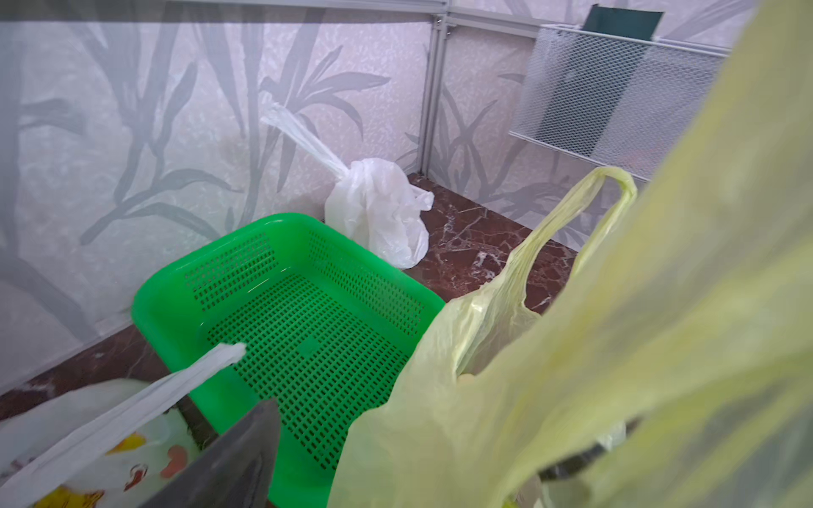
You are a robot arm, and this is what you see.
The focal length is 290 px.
**Question:** How far sideways must you move the gripper to be aligned with the white bag located at (374, 205)?
(A) left 5.0 centimeters
(B) right 5.0 centimeters
**Answer:** A

**Question:** What is the projected distance from the fingertips to the white bag located at (374, 205) along the approach direction?
(A) 88.6 centimeters
(B) 58.8 centimeters
(C) 39.1 centimeters
(D) 133.5 centimeters
**Answer:** C

